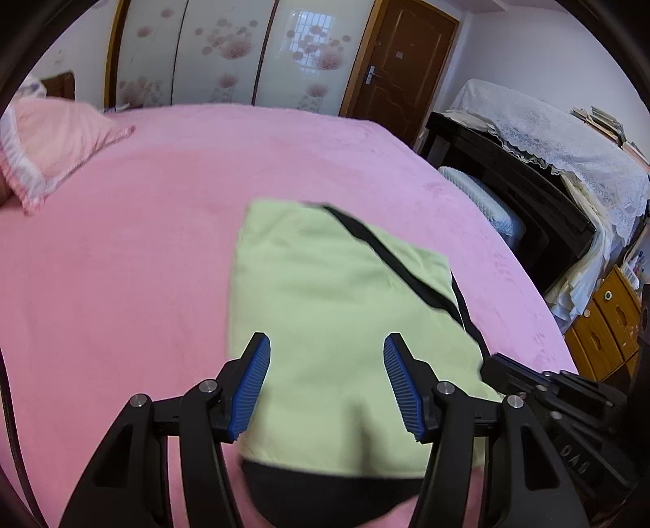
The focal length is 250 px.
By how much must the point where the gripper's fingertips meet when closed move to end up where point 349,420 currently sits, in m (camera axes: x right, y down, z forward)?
(0.018, 0.062, 0.014)

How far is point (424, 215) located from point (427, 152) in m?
1.562

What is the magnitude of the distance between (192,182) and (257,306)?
352 mm

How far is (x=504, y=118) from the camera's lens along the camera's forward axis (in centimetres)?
99.9

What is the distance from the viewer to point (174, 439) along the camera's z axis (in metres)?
0.141

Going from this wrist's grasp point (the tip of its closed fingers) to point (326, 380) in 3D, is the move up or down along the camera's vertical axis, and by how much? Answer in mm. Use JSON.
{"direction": "down", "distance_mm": 39}

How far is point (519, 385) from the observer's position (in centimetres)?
10.2

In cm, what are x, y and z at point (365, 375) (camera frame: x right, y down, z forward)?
(3.1, 7.4, 17.3)

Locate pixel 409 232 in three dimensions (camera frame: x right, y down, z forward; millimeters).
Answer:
(155, -78, 427)

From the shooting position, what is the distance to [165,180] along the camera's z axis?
0.395 m

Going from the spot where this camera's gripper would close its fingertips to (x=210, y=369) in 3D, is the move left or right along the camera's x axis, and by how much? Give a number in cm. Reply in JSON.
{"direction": "left", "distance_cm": 9.9}

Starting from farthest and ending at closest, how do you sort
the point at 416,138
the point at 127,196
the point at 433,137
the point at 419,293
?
the point at 416,138, the point at 433,137, the point at 127,196, the point at 419,293

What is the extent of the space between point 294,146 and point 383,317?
605 millimetres

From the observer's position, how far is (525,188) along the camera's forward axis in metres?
0.865

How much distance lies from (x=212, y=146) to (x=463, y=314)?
67.6 cm

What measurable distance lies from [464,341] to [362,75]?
106.75 inches

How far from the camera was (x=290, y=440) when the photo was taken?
5.06 inches

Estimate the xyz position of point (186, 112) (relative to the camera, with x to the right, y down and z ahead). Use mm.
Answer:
(-637, -758, 849)

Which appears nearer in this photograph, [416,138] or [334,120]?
[334,120]

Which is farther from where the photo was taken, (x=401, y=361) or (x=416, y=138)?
(x=416, y=138)

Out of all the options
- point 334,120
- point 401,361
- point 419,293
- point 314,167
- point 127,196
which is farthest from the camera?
point 334,120

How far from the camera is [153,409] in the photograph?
60 mm

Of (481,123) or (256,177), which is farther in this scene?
(481,123)

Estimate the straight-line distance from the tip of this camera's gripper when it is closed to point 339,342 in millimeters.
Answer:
60

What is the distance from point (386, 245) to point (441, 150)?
6.250 ft

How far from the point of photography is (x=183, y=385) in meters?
0.175

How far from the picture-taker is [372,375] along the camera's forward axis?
0.571 ft
